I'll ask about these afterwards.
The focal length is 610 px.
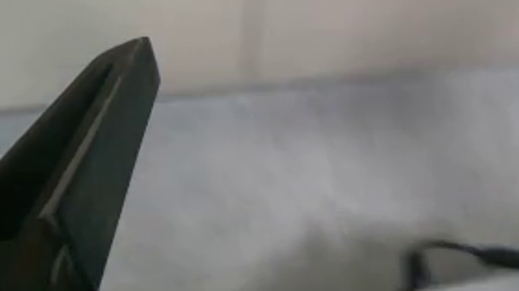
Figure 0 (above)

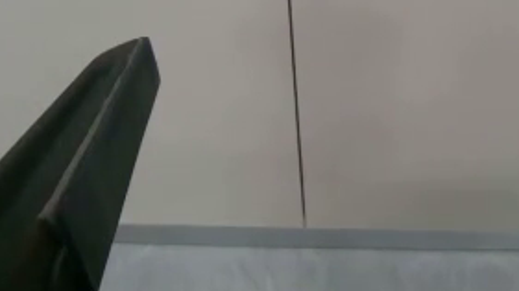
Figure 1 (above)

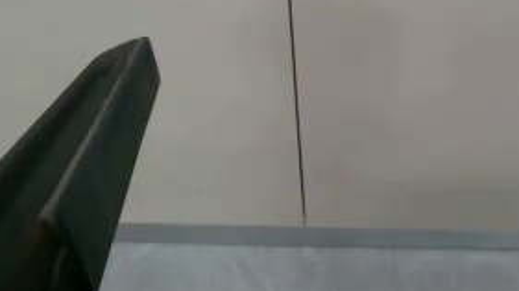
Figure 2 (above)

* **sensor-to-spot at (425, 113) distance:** 0.597 m
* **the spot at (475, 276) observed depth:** 0.804 m
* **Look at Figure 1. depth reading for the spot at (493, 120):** 0.593 m
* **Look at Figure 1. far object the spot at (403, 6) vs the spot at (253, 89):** the spot at (253, 89)
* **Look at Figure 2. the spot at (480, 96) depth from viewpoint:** 0.574 m
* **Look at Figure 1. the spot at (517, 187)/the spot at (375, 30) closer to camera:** the spot at (375, 30)
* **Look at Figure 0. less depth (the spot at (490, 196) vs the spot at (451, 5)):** the spot at (451, 5)
